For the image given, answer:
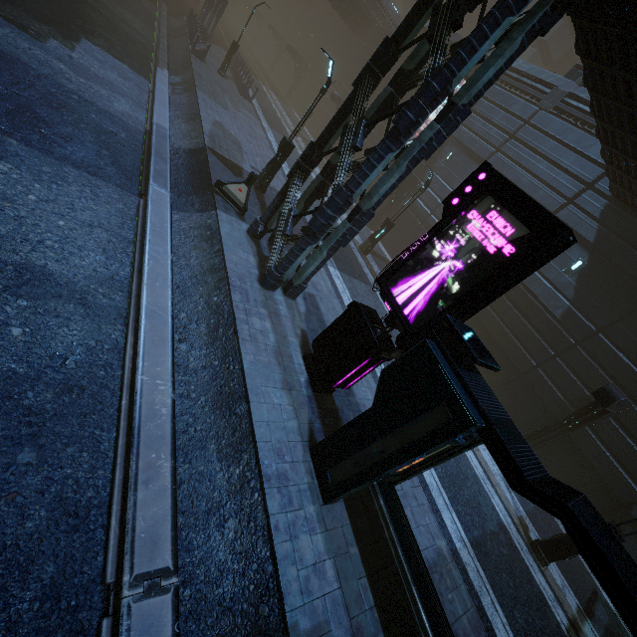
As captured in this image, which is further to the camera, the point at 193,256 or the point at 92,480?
the point at 193,256

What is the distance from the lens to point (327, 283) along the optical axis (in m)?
13.1

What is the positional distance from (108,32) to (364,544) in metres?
26.8

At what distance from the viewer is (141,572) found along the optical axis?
4121mm

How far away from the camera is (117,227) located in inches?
346

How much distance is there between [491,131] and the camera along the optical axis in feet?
66.7

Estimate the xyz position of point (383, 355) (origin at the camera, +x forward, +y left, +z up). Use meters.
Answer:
(7.05, -1.44, -0.83)

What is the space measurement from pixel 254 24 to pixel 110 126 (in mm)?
74537

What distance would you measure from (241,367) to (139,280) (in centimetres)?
344

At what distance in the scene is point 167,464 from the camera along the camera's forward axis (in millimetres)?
5137

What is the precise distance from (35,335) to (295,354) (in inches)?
210

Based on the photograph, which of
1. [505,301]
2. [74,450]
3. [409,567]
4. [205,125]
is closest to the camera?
[74,450]

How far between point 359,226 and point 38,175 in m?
8.36

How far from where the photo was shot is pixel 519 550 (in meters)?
9.77

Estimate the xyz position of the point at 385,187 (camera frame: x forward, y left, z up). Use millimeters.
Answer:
(8094, -1707, 3326)

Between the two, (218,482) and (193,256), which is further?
(193,256)

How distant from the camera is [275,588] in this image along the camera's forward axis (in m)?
4.81

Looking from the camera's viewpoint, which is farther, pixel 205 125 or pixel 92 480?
pixel 205 125

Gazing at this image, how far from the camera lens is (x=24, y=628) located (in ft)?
12.2

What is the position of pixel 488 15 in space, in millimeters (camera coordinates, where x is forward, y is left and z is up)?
(6012, -3203, 5721)

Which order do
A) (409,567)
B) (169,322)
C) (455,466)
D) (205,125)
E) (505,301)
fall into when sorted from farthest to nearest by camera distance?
(505,301), (205,125), (455,466), (169,322), (409,567)

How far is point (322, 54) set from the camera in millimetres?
40125

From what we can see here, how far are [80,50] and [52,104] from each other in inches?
256
